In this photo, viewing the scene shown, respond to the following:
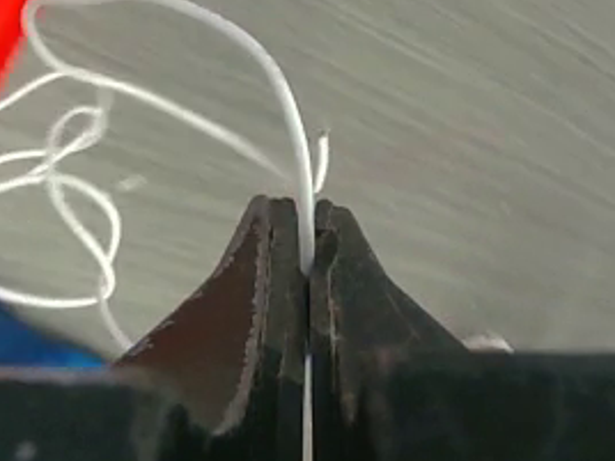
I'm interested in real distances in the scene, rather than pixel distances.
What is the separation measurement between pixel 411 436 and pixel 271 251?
8.4 centimetres

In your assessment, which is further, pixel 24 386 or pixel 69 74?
pixel 69 74

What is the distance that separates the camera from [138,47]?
39.6cm

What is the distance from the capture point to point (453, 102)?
1.678ft

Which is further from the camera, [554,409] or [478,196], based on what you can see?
[478,196]

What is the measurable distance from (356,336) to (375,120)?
40.0 cm

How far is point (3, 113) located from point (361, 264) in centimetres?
29.5

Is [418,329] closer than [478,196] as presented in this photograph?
Yes

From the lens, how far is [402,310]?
0.099m

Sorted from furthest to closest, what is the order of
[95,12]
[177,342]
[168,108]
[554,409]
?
1. [168,108]
2. [95,12]
3. [177,342]
4. [554,409]

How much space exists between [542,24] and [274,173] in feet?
0.669

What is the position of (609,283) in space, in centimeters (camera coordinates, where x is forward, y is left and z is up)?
(64.3, -21.4, -3.7)

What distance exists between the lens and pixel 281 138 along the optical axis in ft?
1.488

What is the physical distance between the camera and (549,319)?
61.6cm

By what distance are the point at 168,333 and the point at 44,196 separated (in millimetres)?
316

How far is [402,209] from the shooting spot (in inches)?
20.15

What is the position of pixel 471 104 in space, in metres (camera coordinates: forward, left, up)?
(0.520, -0.096, 0.074)

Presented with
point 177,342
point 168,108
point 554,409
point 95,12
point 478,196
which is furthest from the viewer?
point 478,196

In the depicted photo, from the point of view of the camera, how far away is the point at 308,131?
461 mm

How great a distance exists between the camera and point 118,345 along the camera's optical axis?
0.434 meters

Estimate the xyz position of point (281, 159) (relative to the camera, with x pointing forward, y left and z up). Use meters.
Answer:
(0.457, 0.013, 0.037)

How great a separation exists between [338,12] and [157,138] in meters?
0.115

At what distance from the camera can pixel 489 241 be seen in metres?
0.561
